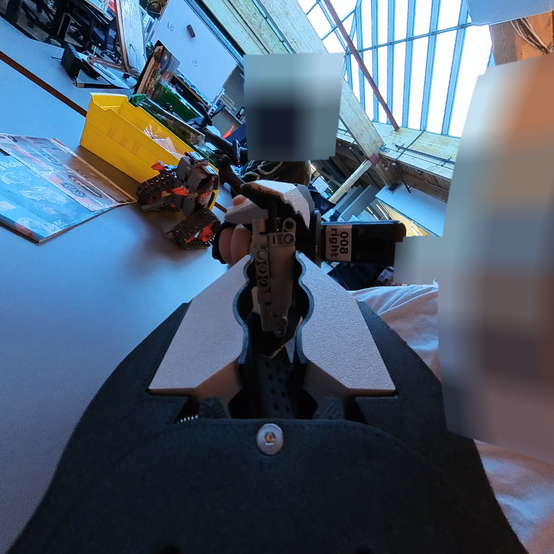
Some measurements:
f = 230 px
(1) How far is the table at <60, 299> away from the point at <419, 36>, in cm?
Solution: About 736.9 cm
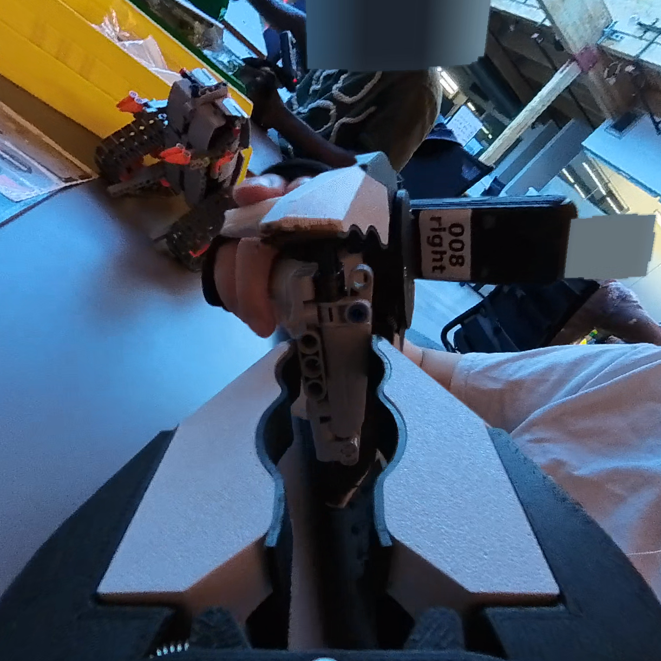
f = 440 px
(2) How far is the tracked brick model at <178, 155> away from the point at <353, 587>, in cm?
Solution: About 38.2 cm
